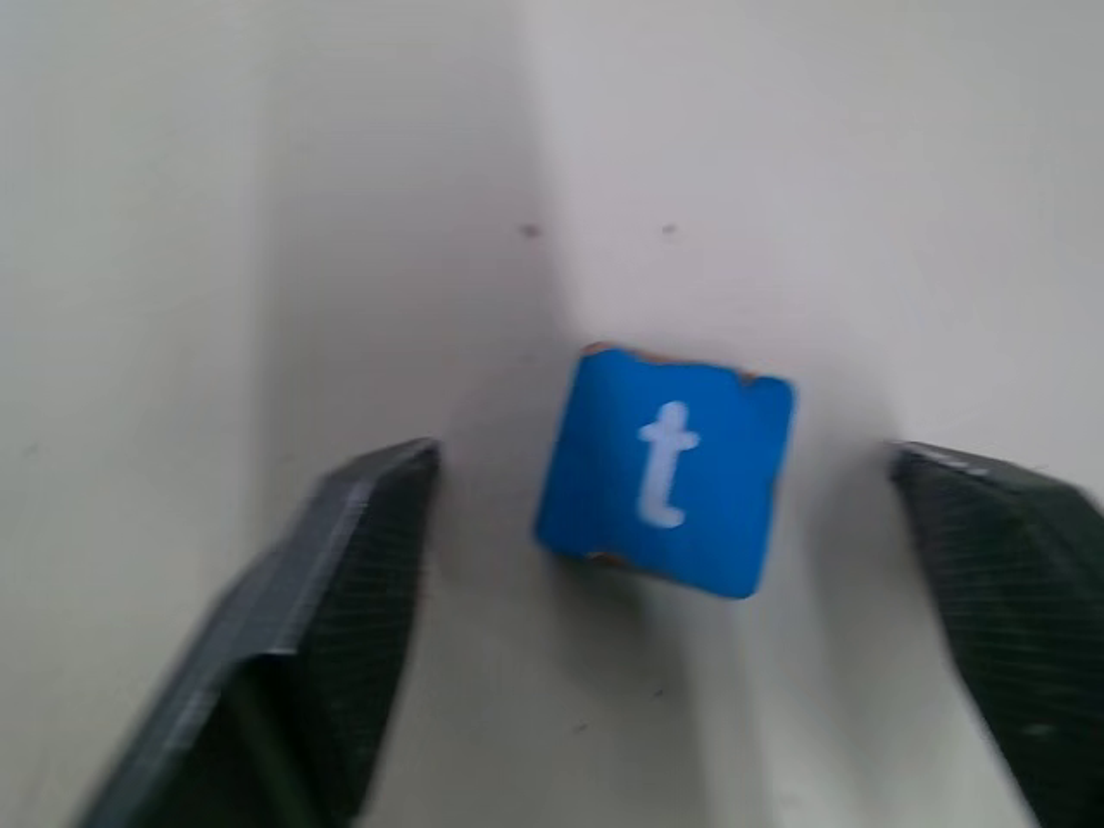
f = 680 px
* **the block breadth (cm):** 3
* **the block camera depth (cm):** 9
